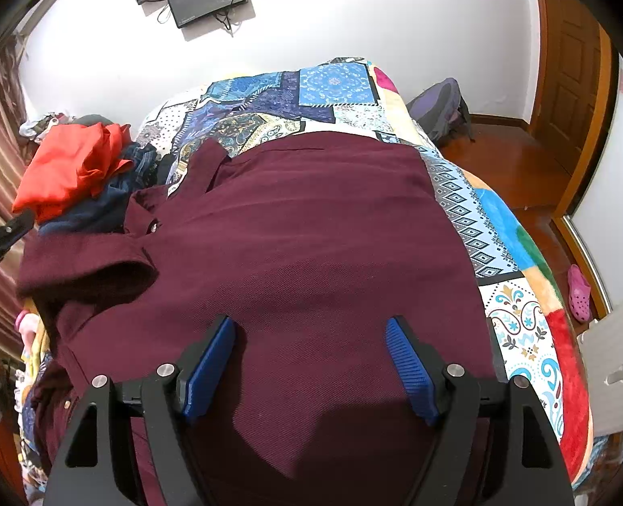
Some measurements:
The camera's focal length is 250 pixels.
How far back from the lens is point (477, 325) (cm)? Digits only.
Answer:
10.3
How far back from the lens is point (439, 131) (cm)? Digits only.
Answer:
107.2
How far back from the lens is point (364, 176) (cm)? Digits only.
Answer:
17.4
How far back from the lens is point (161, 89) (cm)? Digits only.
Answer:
105.9
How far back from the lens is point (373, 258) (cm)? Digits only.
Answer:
12.9
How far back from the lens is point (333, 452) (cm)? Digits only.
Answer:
7.1
